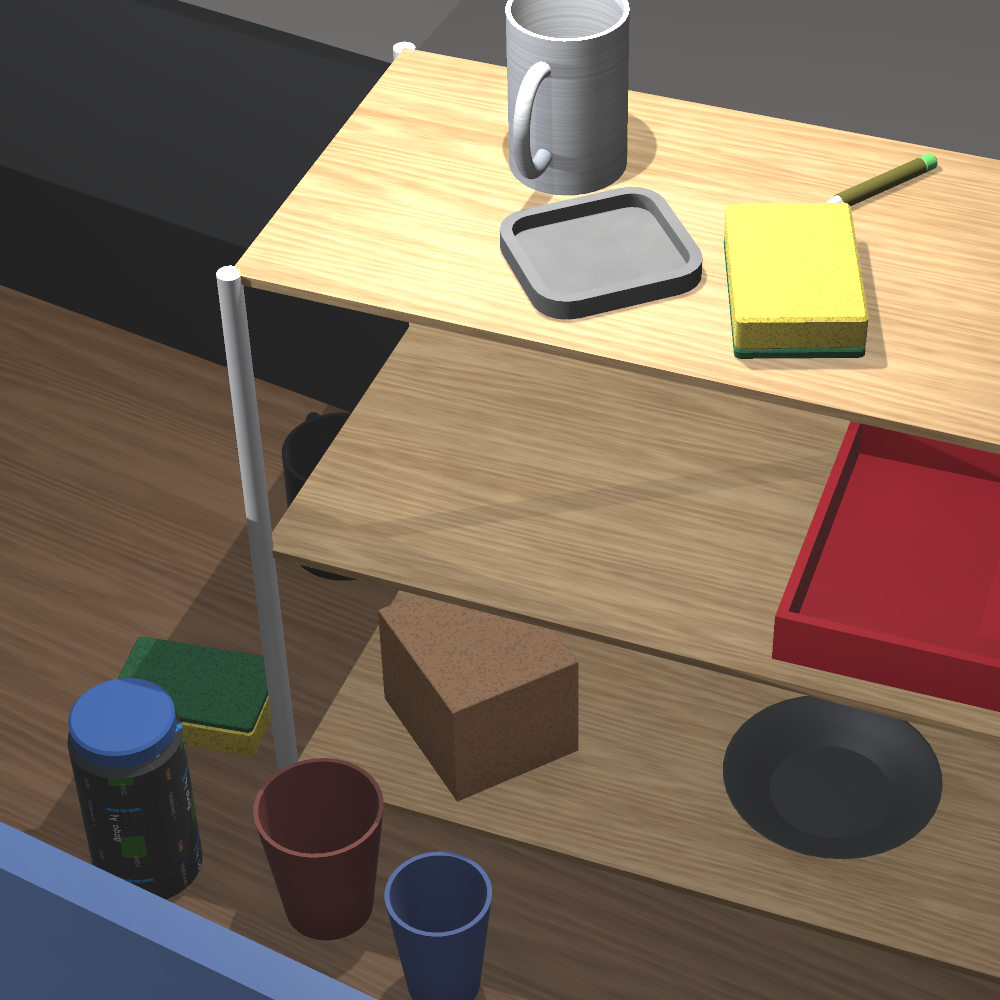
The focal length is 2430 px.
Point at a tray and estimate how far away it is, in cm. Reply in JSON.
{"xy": [600, 252], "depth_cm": 139.9}
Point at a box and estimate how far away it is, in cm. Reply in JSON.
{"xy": [478, 691], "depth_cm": 161.8}
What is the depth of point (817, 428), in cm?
161.6
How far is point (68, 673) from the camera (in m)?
1.77
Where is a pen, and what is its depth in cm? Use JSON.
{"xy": [886, 180], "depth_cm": 143.7}
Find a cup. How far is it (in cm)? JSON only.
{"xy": [440, 907], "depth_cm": 154.7}
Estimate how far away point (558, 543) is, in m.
1.54
